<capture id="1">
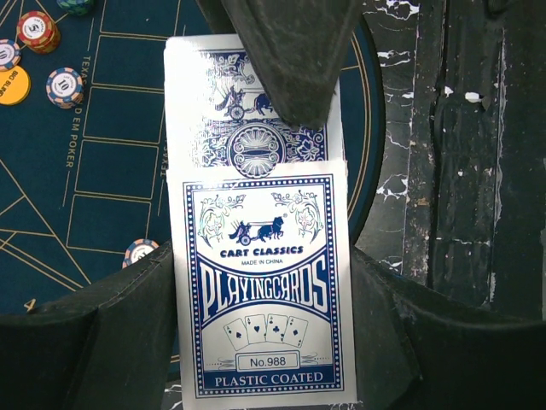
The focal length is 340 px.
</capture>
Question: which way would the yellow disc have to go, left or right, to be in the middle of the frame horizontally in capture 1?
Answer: Right

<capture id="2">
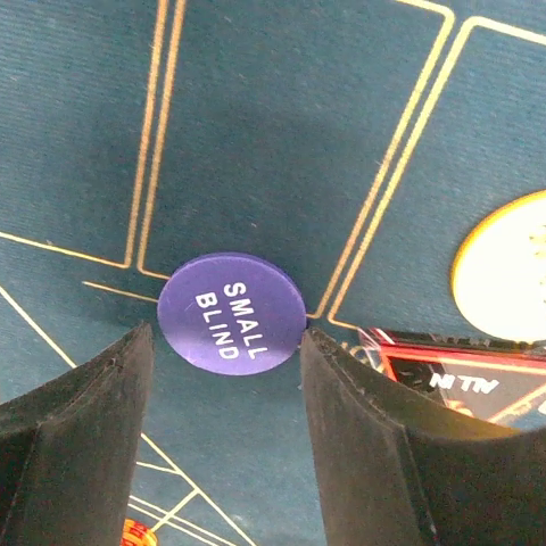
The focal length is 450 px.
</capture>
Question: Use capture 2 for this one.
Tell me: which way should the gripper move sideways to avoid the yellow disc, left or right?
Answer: Left

